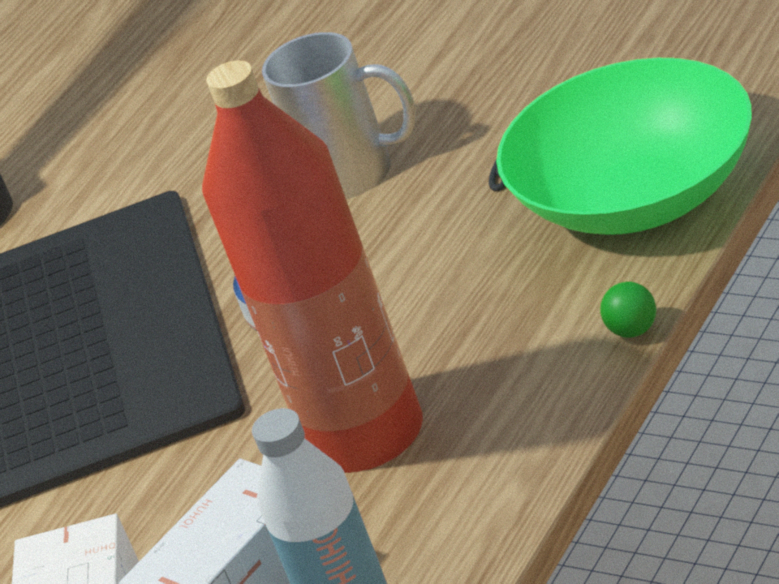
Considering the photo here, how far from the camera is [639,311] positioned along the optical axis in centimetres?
179.7

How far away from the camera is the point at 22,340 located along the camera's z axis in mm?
2006

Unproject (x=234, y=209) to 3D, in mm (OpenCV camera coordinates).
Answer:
(-100, -53, 1660)

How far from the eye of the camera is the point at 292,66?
6.754 feet

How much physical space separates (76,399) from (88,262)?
0.177m

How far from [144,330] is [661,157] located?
42.0 cm

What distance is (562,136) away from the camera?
1997 mm

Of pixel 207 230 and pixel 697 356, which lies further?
pixel 697 356

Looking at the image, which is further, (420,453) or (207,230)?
(207,230)

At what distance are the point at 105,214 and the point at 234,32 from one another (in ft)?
0.918

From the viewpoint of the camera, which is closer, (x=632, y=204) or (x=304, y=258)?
(x=304, y=258)

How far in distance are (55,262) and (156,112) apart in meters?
0.223

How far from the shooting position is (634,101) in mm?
2001

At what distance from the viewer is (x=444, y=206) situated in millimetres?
2013

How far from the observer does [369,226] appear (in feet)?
6.626

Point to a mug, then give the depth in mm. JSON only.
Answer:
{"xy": [337, 105], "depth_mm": 2009}

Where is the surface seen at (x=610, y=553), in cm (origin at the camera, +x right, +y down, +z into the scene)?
(23.5, 27.8, 272.2)

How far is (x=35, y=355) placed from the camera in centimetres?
198.7
